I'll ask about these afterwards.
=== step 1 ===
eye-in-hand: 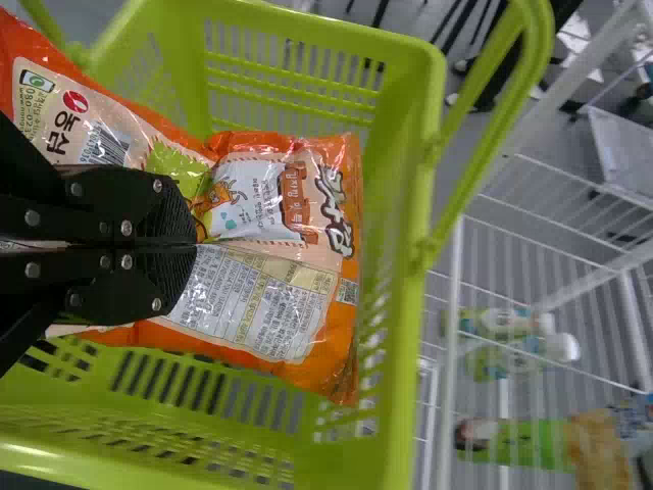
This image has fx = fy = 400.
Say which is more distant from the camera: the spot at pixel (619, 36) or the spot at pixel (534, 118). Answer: spot at pixel (534, 118)
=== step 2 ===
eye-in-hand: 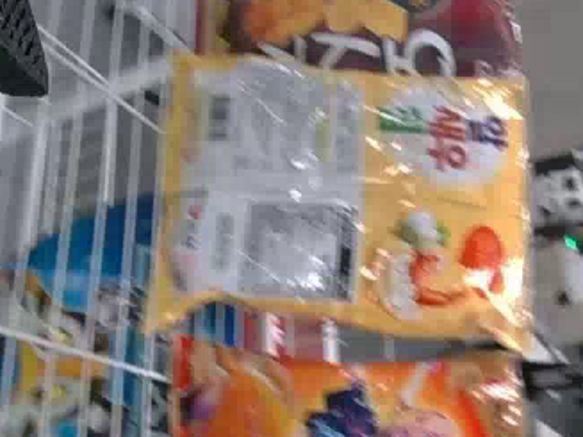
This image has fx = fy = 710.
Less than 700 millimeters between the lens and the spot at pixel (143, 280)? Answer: yes
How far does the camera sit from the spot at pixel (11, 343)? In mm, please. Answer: 506
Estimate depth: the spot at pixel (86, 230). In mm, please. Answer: 547
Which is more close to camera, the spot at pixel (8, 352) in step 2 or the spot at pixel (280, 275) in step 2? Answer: spot at pixel (280, 275) in step 2
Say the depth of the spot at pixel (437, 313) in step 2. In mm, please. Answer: 414
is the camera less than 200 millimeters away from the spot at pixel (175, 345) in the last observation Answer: no
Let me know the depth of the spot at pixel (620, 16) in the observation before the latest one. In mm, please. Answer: 329
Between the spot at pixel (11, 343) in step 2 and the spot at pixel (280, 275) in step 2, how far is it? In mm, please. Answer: 222
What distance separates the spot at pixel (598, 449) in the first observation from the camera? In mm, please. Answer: 370
